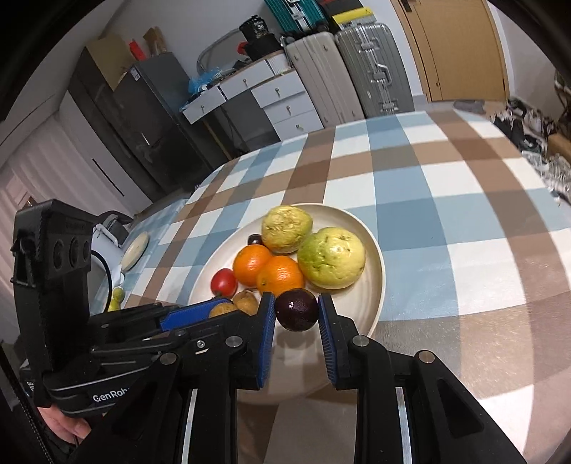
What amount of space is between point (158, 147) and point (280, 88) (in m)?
1.44

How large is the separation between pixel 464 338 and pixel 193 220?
0.46 m

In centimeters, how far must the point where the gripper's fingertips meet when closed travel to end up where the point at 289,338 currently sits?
5.1

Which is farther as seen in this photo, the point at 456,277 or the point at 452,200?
the point at 452,200

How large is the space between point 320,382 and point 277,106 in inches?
66.56

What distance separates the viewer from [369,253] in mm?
164

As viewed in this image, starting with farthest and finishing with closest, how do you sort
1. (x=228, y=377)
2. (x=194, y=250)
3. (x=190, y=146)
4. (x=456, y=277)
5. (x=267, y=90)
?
(x=190, y=146) → (x=267, y=90) → (x=194, y=250) → (x=456, y=277) → (x=228, y=377)

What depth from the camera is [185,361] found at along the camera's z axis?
6.9cm

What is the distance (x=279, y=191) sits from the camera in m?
0.32

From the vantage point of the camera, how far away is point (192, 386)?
0.06m

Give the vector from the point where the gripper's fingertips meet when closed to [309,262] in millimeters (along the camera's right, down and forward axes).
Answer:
(9, -25, 26)

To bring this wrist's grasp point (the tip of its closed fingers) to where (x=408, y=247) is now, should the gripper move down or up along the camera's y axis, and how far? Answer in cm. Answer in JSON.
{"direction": "up", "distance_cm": 3.6}

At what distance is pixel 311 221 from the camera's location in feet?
0.67

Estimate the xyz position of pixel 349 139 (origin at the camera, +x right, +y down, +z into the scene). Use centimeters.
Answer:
(9.3, -18.5, 33.8)

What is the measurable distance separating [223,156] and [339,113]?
123.3 centimetres

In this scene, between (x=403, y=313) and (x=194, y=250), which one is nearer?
(x=403, y=313)

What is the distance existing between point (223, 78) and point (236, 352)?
1993 mm

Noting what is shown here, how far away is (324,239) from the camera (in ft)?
0.50

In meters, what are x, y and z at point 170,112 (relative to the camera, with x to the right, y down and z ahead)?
(-1.118, -1.207, 1.448)

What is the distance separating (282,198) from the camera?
11.97 inches

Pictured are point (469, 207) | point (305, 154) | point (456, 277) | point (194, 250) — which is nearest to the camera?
point (456, 277)

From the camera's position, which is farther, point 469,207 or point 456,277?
point 469,207

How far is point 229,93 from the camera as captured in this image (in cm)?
131.9

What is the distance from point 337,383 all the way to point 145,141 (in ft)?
8.63

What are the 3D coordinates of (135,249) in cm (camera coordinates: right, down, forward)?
(-66.5, 1.1, 73.0)

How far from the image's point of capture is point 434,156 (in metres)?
0.22

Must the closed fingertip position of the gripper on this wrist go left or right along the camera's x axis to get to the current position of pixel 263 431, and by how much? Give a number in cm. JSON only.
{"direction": "left", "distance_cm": 2.5}
